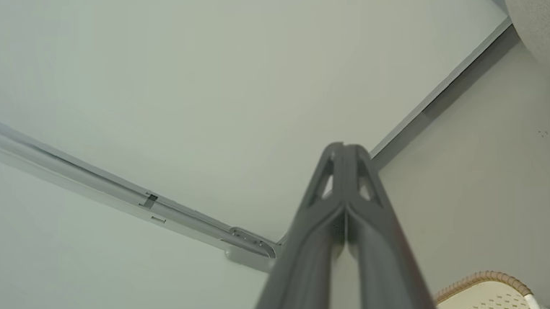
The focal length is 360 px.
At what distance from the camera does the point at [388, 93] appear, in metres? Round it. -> 0.82 metres
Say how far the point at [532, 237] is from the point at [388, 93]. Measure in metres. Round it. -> 0.43 metres
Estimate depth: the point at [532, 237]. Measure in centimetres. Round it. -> 52 centimetres
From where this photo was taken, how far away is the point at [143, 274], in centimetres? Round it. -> 89 centimetres
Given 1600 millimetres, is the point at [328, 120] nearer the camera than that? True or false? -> True
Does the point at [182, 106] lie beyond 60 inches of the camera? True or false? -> False
